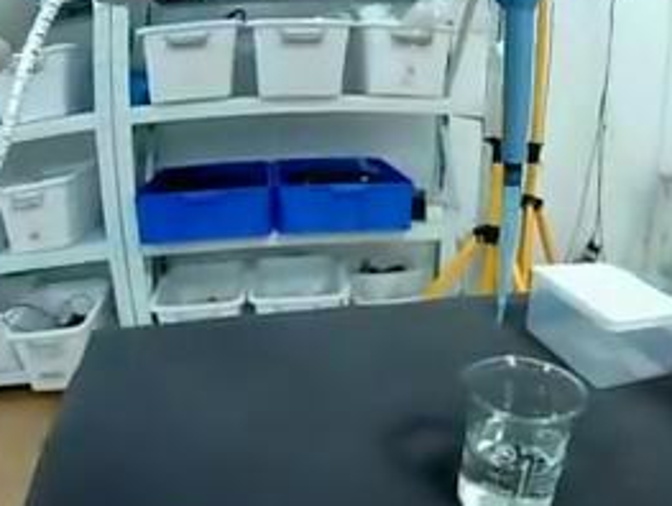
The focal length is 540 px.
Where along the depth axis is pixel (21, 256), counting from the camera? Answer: 1.57 metres
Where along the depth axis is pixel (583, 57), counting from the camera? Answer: 2.19 metres
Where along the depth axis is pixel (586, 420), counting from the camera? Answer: 0.36 metres
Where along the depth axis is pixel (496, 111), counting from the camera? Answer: 1.61 metres
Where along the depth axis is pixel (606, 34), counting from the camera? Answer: 2.18 metres
